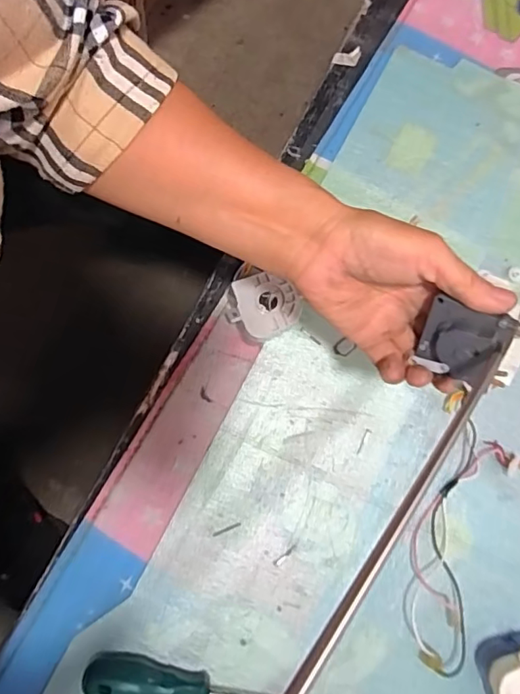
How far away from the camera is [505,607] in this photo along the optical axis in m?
0.500

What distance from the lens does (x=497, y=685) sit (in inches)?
18.08

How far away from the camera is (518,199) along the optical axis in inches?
21.06

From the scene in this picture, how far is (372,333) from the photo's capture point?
347 millimetres

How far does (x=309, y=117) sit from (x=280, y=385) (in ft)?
0.961

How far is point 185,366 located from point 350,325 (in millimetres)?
217

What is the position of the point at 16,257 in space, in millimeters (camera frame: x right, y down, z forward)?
(-363, -152, 788)

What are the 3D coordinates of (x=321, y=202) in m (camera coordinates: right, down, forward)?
(0.038, -0.091, 0.301)

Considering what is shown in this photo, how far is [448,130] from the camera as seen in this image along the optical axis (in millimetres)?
537

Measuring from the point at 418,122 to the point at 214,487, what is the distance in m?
0.426

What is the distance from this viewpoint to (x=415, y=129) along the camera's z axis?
0.536 meters

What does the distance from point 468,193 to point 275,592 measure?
0.419 m

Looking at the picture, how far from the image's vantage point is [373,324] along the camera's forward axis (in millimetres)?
345

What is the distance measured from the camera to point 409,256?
0.951ft

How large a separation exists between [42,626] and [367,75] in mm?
610

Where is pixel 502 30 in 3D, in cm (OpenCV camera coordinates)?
(29.2, -38.3, 55.0)

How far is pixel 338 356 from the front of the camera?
51.6cm

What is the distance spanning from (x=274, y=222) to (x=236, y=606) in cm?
33.8
